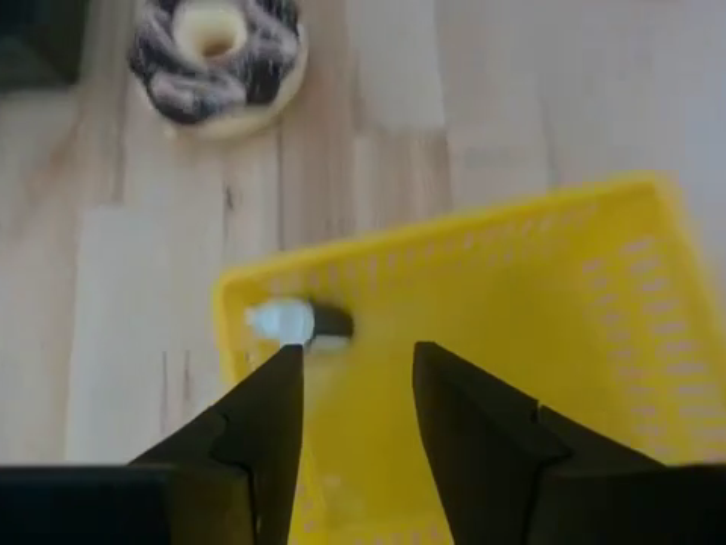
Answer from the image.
Which is nearer in depth, the surface at [97, 471] or the surface at [254, 442]? Reply in plain English. Answer: Out of the surface at [97, 471] and the surface at [254, 442], closest to the camera is the surface at [97, 471].
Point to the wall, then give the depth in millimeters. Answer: I can't see the wall here.
Where in the image do you see the basket, and how far from the camera (in millimeters)? Answer: [543, 288], 213 millimetres
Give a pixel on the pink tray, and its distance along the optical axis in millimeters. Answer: I can't spot any pink tray.
the depth at the surface at [722, 141]? (in millimeters) Reply in plain English. Answer: Seen from the camera, the surface at [722, 141] lies at a depth of 231 millimetres.
